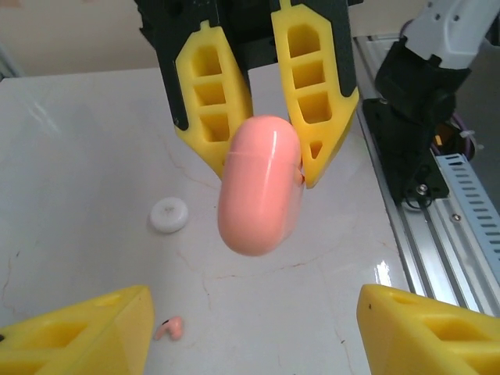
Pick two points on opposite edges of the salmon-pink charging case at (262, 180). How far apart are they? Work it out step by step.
True size ≈ 4.1 cm
Endpoints: (251, 255), (273, 117)
Size in the image = √((273 - 251)² + (255 - 117)²) = 140 px
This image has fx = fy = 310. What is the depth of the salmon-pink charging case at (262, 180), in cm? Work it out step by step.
Depth = focal length × true size / size in the image = 310 × 4.1 / 140 = 9.1 cm
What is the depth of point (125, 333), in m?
0.074
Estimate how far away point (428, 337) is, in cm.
6.0
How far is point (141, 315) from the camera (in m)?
0.084
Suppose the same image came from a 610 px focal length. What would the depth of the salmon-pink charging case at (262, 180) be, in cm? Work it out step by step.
Depth = focal length × true size / size in the image = 610 × 4.1 / 140 = 17.9 cm
